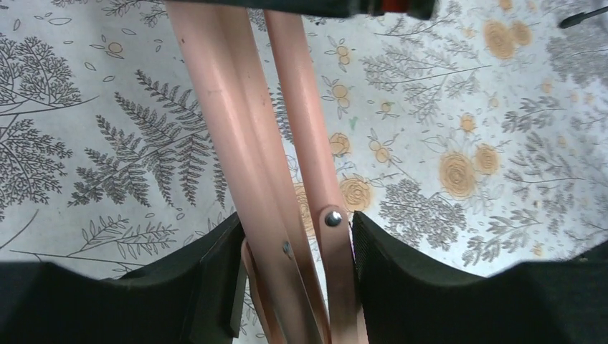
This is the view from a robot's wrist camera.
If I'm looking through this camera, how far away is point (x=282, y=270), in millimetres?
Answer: 99 millimetres
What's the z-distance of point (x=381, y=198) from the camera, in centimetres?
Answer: 23.8 centimetres
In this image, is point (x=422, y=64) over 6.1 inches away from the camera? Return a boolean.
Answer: true
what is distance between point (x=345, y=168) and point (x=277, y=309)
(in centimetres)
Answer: 14.4 centimetres
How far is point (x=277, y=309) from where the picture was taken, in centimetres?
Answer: 10.3 centimetres
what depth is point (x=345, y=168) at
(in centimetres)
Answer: 23.2 centimetres
